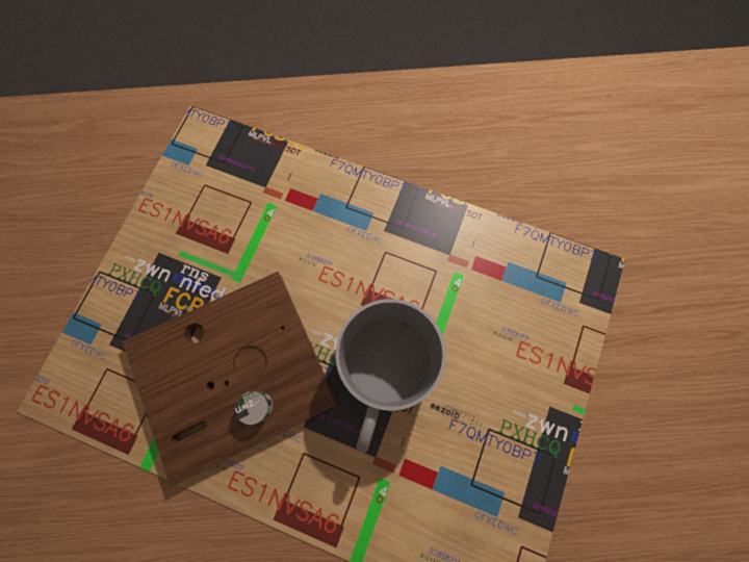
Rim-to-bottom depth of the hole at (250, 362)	4 millimeters
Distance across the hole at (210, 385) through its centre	8 millimeters
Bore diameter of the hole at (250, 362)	34 millimeters
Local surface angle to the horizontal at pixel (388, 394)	0 degrees
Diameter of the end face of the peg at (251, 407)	29 millimeters
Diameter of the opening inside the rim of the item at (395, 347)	85 millimeters
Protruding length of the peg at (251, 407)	21 millimeters
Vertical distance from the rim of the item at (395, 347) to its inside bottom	79 millimeters
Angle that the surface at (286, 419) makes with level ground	0 degrees
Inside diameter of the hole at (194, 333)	20 millimeters
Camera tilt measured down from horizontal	76 degrees
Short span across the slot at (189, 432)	8 millimeters
